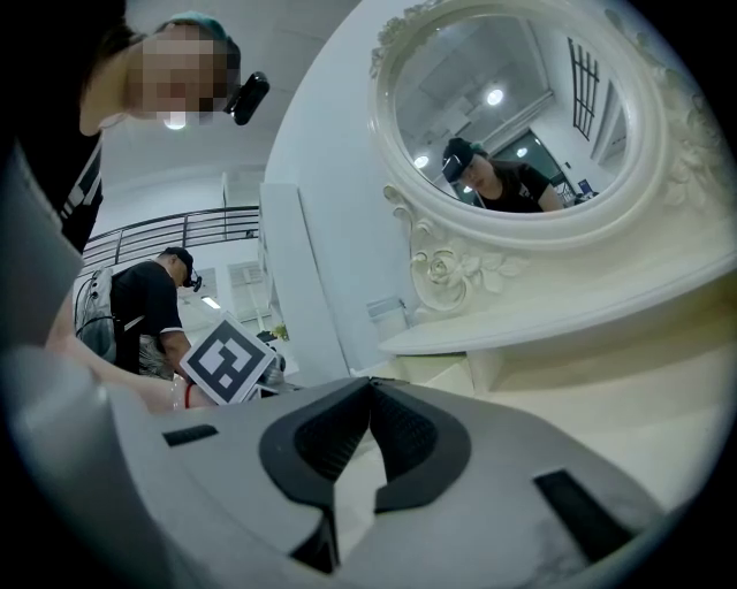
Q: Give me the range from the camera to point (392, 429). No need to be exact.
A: The camera is 8 cm from point (392, 429).
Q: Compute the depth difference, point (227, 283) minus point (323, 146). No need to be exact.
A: 175 cm more distance.
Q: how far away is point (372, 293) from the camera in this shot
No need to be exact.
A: The depth is 61 cm.
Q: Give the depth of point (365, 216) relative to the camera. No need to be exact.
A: The depth is 55 cm.
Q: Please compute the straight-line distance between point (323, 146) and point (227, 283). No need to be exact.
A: It's about 284 cm.
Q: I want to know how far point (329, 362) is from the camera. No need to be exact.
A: Approximately 88 cm.
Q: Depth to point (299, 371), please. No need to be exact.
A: Point (299, 371) sits about 79 cm away.
